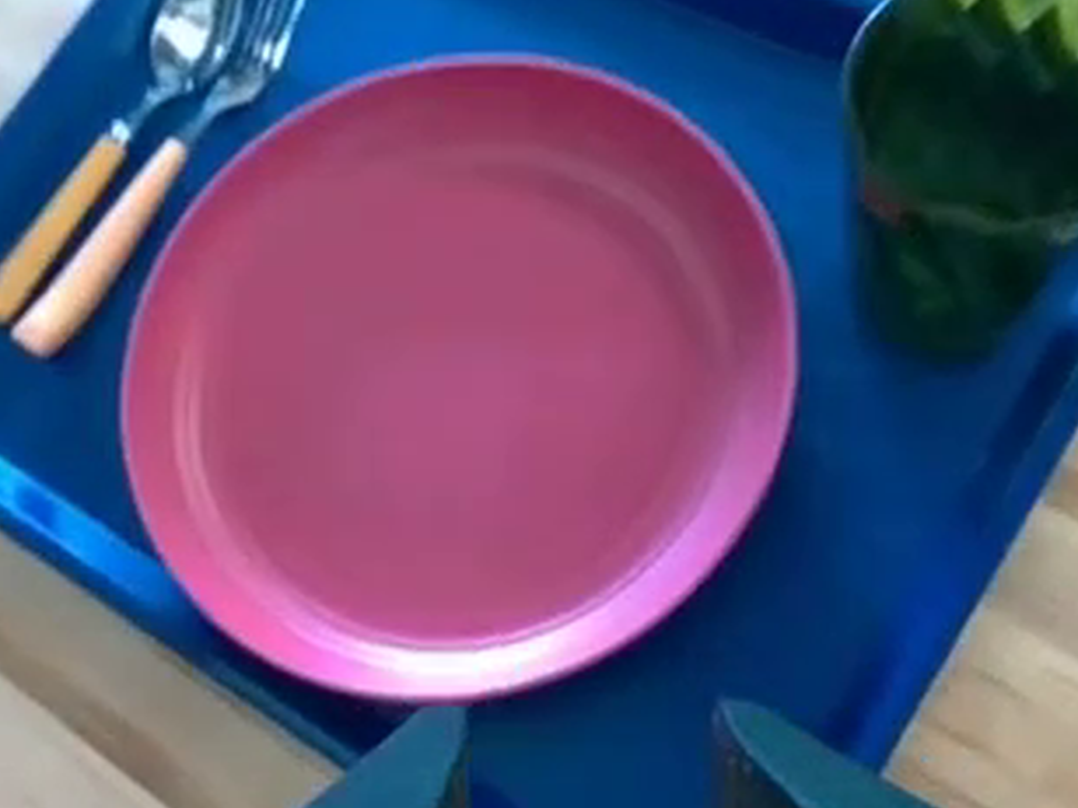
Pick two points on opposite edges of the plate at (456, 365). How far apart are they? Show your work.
Real size ≈ 25.1 cm
Edge pixels: (124, 379), (796, 379)
Size in pixels = 796 − 124 = 672 px
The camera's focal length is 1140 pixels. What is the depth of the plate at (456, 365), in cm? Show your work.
Depth = focal length × real size ÷ size in pixels = 1140 × 25.1 ÷ 672 = 42.6 cm
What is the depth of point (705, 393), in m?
0.42
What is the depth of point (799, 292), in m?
0.43
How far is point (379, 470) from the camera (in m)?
0.44
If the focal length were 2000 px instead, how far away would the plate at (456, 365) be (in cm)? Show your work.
Depth = focal length × real size ÷ size in pixels = 2000 × 25.1 ÷ 672 = 74.7 cm
